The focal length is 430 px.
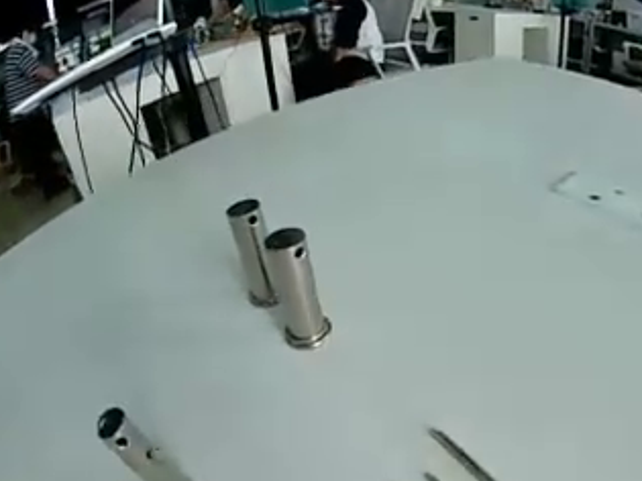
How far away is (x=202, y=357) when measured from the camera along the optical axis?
0.238 m

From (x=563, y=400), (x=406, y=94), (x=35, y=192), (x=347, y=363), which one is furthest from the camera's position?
(x=35, y=192)

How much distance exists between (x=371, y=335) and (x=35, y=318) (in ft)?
0.951

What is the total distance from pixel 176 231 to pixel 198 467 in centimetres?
24.3

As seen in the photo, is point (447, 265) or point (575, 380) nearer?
point (575, 380)

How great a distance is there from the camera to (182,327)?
0.868 ft

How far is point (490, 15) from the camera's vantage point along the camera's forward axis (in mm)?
2722

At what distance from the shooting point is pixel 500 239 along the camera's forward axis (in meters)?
0.289

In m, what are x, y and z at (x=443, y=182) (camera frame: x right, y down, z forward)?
(0.107, -0.054, 0.373)

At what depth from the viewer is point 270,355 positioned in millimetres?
231

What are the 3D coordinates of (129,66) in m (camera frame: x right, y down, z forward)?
(-0.316, -0.298, 0.620)

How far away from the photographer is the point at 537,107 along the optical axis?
21.91 inches

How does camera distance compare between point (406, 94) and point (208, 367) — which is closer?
point (208, 367)

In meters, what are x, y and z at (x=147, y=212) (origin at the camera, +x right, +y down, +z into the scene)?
(-0.181, -0.035, 0.427)

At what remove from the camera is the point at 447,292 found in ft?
0.821

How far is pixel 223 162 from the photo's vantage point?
506 mm

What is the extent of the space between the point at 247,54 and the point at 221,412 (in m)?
2.000

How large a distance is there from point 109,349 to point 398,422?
7.76 inches

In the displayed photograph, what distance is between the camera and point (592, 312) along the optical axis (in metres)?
0.216

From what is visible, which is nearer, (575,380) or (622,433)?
(622,433)

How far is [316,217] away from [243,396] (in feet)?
0.578

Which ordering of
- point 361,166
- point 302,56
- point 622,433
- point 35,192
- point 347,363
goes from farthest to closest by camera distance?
point 35,192
point 302,56
point 361,166
point 347,363
point 622,433

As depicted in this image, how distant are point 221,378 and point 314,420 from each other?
0.063m
